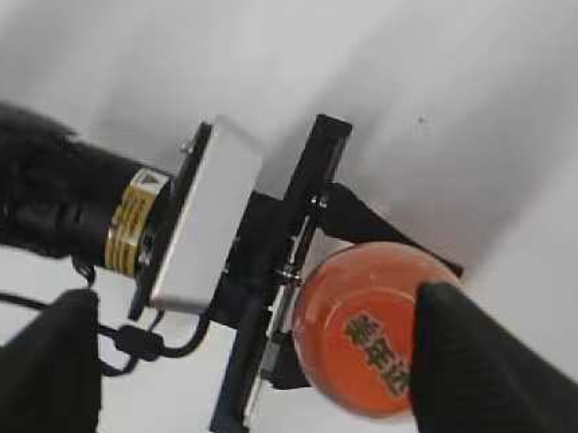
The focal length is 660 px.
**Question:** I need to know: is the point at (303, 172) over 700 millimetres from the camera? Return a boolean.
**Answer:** False

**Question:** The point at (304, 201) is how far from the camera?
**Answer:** ~312 millimetres.

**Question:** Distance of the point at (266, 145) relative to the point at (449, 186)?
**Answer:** ~116 millimetres.

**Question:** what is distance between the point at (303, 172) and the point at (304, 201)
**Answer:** ~14 millimetres.

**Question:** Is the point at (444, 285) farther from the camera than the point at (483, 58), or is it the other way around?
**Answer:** The point at (483, 58).

